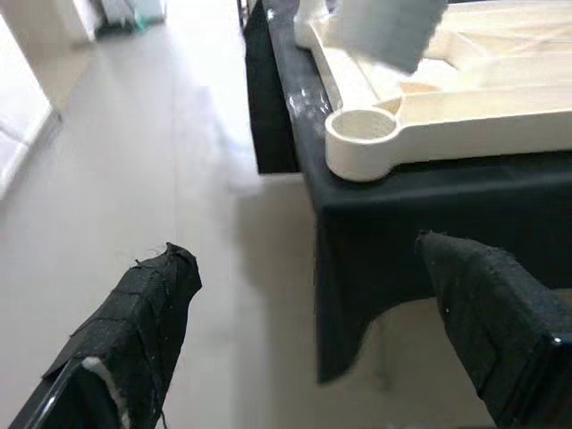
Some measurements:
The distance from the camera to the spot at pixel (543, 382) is 63 mm.
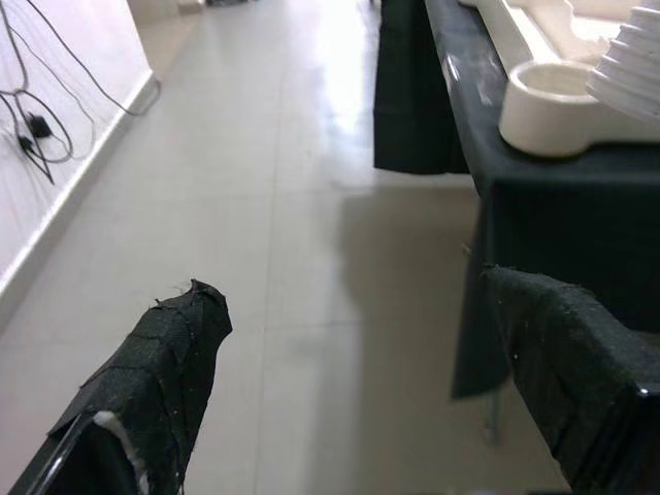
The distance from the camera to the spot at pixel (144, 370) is 67 mm.
